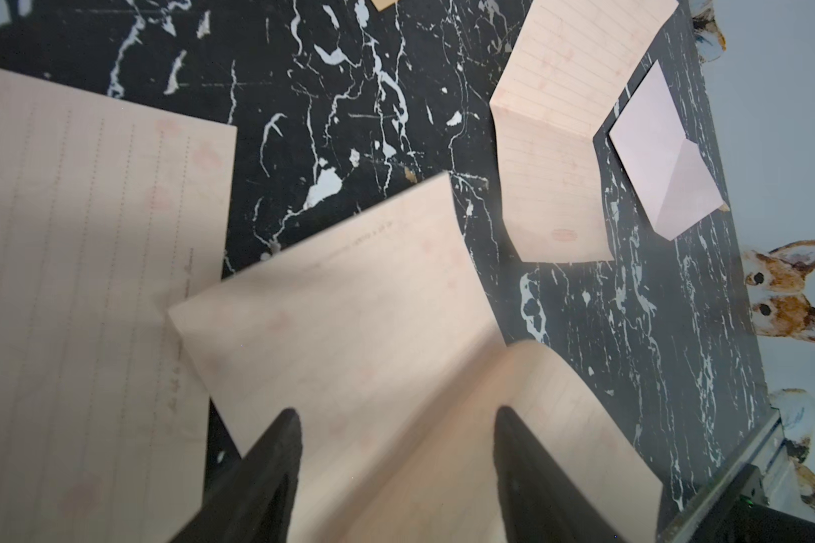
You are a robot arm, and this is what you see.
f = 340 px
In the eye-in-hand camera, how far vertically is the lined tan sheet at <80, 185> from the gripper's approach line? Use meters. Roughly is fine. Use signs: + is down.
-0.05
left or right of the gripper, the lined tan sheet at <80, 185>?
left
